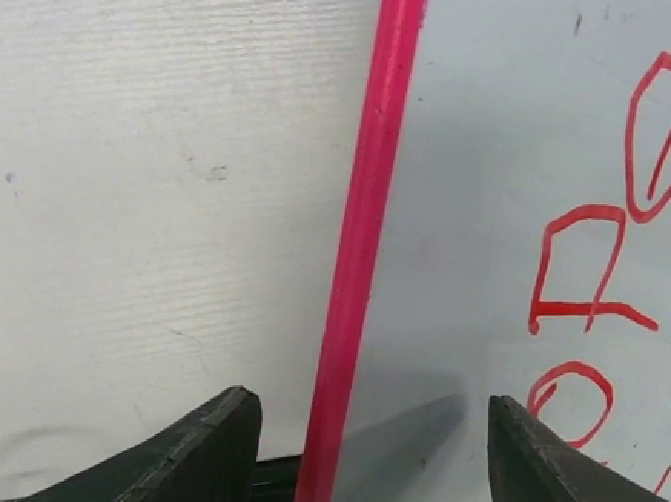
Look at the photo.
Relative to my fingers, the whiteboard at column 654, row 103 is on my right.
